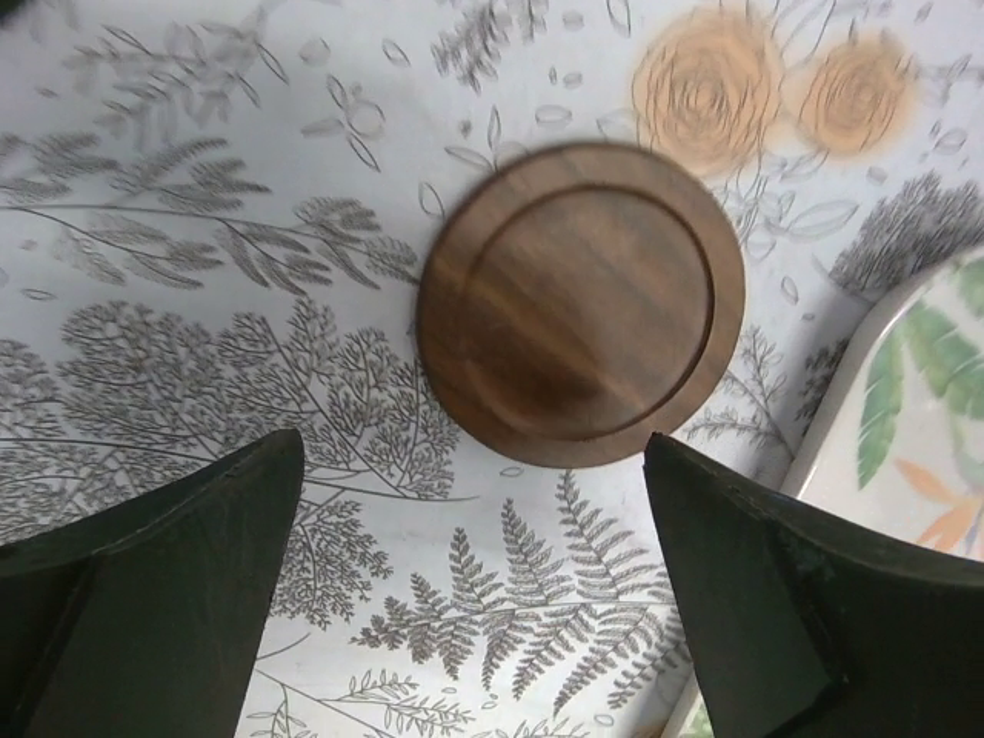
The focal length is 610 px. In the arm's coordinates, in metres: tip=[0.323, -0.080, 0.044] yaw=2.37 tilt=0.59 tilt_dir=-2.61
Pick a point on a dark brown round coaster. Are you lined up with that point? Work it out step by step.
Dark brown round coaster: at (581, 299)
Going straight down, the gripper lands at: (463, 418)
Offset right in the picture ~ 0.032 m
Offset up in the picture ~ 0.033 m
Picture right, in the arm's axes = (cos(yaw), sin(yaw)) = (cos(2.37), sin(2.37)) = (-0.717, 0.697)
Picture up, in the arm's axes = (-sin(yaw), cos(yaw)) = (-0.697, -0.717)
Move = offset right * picture right + offset up * picture up = 0.032 * (-0.717, 0.697) + 0.033 * (-0.697, -0.717) = (-0.046, -0.001) m
Goal = tip + move = (0.323, -0.080) + (-0.046, -0.001) = (0.277, -0.081) m
Distance to move = sqrt((-0.046)**2 + (-0.001)**2) = 0.046 m
Lined up (within 0.02 m)? 0.046 >= 0.02, so no
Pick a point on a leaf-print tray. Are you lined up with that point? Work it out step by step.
Leaf-print tray: at (886, 460)
Going straight down, the gripper lands at: (463, 418)
Offset right in the picture ~ 0.139 m
Offset up in the picture ~ -0.022 m
Picture right, in the arm's axes = (cos(yaw), sin(yaw)) = (cos(2.37), sin(2.37)) = (-0.717, 0.697)
Picture up, in the arm's axes = (-sin(yaw), cos(yaw)) = (-0.697, -0.717)
Move = offset right * picture right + offset up * picture up = 0.139 * (-0.717, 0.697) + (-0.022) * (-0.697, -0.717) = (-0.084, 0.113) m
Goal = tip + move = (0.323, -0.080) + (-0.084, 0.113) = (0.239, 0.033) m
Distance to move = sqrt((-0.084)**2 + 0.113**2) = 0.141 m
Lined up (within 0.02 m)? 0.141 >= 0.02, so no
